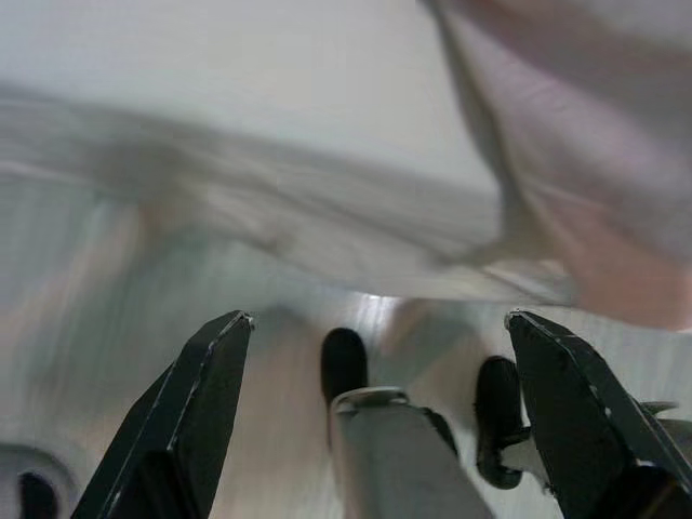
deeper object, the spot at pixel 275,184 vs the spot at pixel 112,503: The spot at pixel 275,184.
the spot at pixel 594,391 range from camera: 3.0 in.
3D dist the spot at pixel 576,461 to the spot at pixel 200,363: 2.8 in.
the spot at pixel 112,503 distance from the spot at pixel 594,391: 3.1 in.
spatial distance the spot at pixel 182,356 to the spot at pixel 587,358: 3.1 in.
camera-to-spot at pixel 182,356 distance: 3.3 in.
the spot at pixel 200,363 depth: 3.3 in.
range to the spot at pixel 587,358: 3.3 in.
